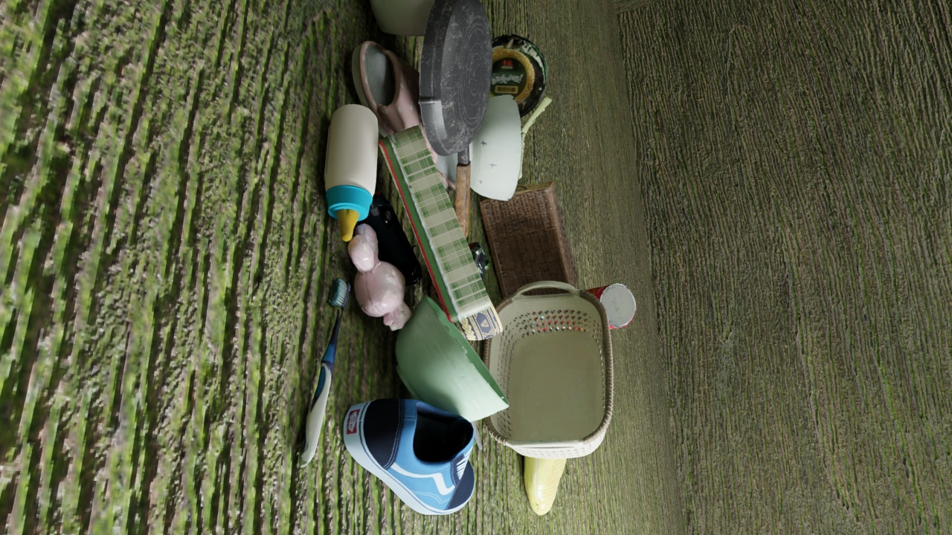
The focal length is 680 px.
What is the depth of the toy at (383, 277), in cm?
69.8
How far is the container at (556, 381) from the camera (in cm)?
99.3
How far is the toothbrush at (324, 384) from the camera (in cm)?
61.8
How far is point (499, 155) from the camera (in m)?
0.963
